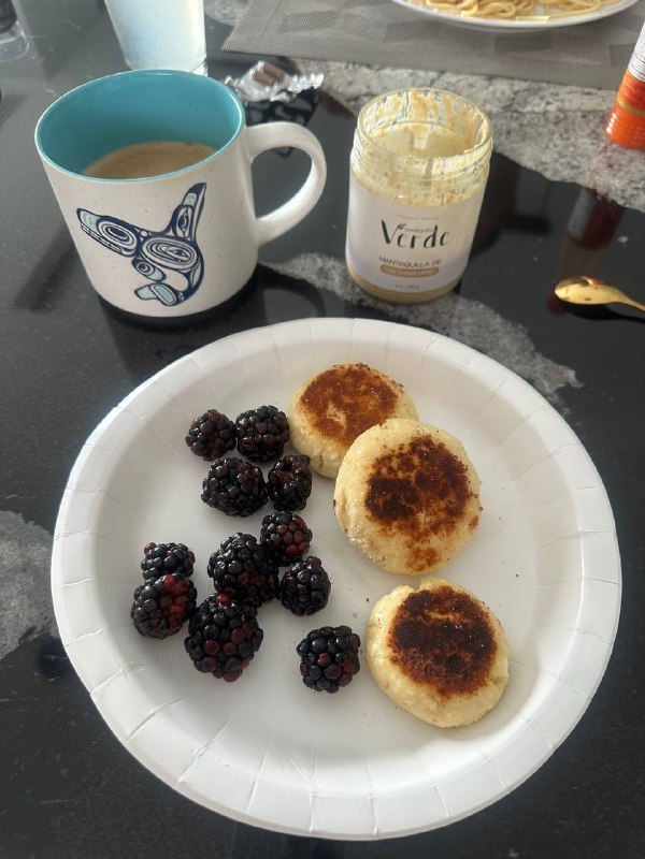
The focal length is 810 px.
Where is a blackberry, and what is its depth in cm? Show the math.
Position in the image: (223, 637)
Edge pixels: (219, 678), (226, 596)
Size in the image = sqrt((226 - 219)**2 + (678 - 596)**2) = 82 px
Actual size ~ 3.0 cm
Distance = focal length * actual size / size in the image = 810 * 3.0 / 82 = 29.6 cm
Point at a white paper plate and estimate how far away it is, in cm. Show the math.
Position in the image: (271, 705)
Edge pixels: (56, 590), (619, 598)
Size in the image = sqrt((619 - 56)**2 + (598 - 590)**2) = 563 px
Actual size ~ 21.6 cm
Distance = focal length * actual size / size in the image = 810 * 21.6 / 563 = 31.1 cm
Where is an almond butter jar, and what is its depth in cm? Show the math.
Position in the image: (416, 192)
Edge pixels: (397, 300), (433, 89)
Size in the image = sqrt((433 - 397)**2 + (300 - 89)**2) = 214 px
Actual size ~ 10.0 cm
Distance = focal length * actual size / size in the image = 810 * 10.0 / 214 = 37.9 cm
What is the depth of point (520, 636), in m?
0.313
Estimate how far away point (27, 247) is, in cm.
44.4
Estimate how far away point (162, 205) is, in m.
0.331
